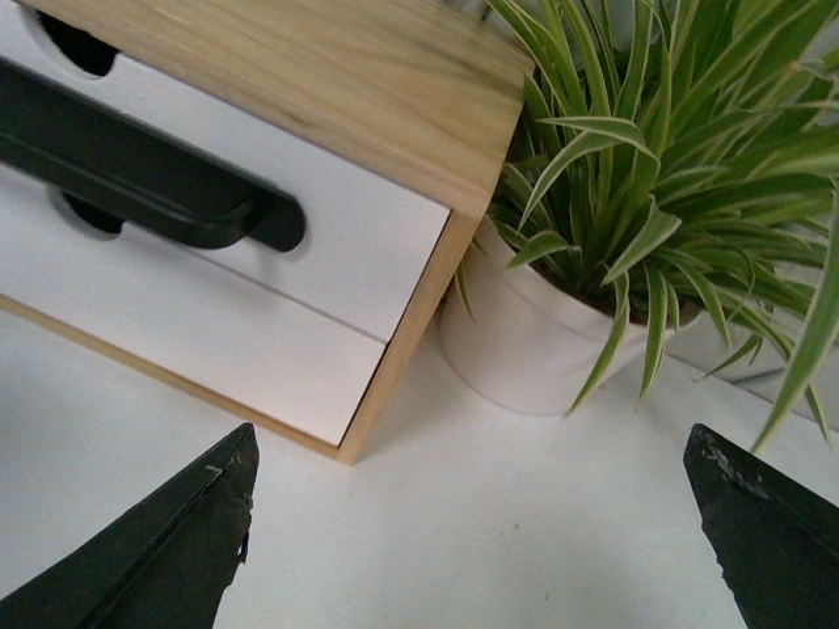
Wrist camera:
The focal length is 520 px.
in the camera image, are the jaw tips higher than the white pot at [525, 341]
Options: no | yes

no

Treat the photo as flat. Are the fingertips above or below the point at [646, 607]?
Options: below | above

above

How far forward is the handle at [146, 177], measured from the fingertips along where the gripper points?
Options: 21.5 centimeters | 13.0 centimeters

13.0 centimeters

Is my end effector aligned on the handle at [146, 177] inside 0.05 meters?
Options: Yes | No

No

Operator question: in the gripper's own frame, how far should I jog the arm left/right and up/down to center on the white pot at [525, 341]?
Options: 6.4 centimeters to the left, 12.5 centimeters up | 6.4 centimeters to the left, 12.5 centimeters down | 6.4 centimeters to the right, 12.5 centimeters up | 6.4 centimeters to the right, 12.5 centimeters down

6.4 centimeters to the right, 12.5 centimeters down

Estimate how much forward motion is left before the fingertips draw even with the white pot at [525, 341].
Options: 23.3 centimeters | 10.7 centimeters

23.3 centimeters

